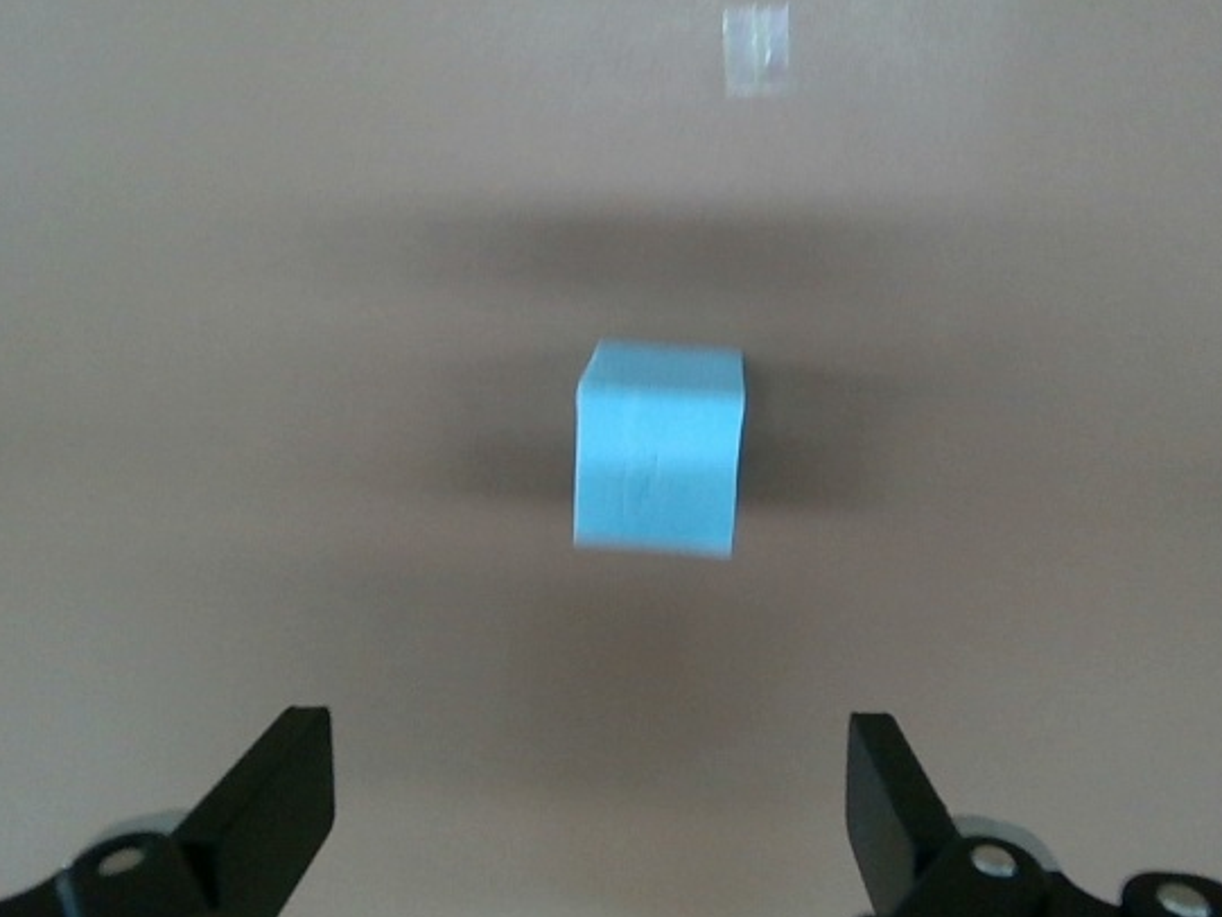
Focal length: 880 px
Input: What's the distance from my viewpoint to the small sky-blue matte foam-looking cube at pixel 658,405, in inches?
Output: The small sky-blue matte foam-looking cube at pixel 658,405 sits about 12.1 inches away.
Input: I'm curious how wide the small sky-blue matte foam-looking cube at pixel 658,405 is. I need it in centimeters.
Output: I'd say 5.7 centimeters.
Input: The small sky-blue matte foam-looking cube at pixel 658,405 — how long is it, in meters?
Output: Roughly 0.080 meters at its longest.
